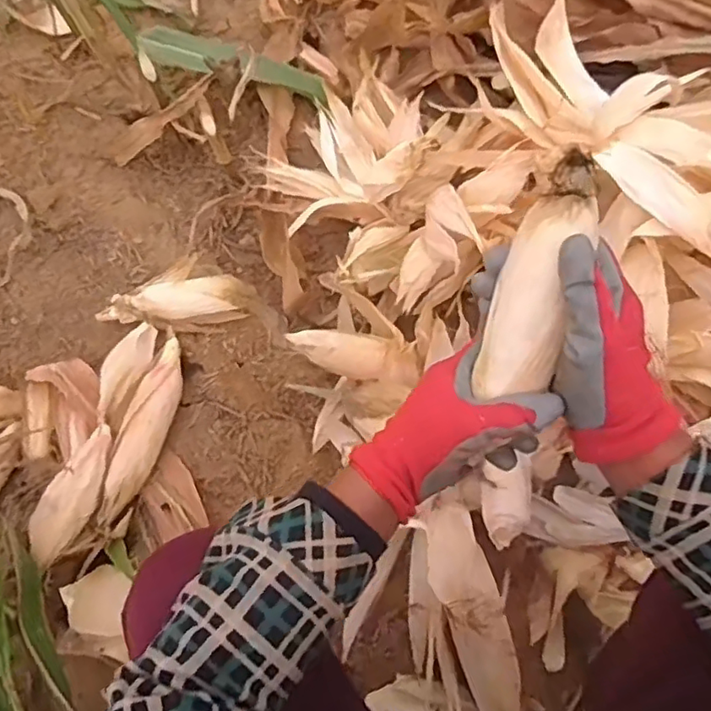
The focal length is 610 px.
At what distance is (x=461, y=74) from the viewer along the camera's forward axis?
3.355 ft

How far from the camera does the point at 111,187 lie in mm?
1106

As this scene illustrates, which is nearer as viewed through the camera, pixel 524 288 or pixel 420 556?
pixel 524 288

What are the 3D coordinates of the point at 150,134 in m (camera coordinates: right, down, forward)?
(-0.357, -0.385, 1.062)

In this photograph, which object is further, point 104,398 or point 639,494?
point 104,398

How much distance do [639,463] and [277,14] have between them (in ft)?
3.669

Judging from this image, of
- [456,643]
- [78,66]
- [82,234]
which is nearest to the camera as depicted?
[456,643]

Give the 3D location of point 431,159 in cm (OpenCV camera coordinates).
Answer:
(11.6, -29.8, 92.4)

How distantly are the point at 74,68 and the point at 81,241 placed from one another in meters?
0.464

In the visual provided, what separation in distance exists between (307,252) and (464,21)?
1.454ft

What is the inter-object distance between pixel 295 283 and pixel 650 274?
481 mm

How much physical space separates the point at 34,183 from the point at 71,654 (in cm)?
80.3

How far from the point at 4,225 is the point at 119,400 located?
0.448 m

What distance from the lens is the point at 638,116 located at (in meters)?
0.802

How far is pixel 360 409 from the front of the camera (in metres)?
0.874

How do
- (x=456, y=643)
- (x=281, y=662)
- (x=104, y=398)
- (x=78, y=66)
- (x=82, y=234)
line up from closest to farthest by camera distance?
1. (x=281, y=662)
2. (x=456, y=643)
3. (x=104, y=398)
4. (x=82, y=234)
5. (x=78, y=66)

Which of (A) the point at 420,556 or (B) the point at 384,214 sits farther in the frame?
(B) the point at 384,214

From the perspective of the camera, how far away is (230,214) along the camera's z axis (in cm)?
109.5

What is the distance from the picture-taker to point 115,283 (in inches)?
40.19

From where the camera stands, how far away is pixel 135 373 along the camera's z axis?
2.967 feet

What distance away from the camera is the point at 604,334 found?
347mm

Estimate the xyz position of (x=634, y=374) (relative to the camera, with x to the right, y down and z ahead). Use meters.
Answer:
(0.165, 0.011, 0.360)

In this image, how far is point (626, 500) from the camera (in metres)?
0.388
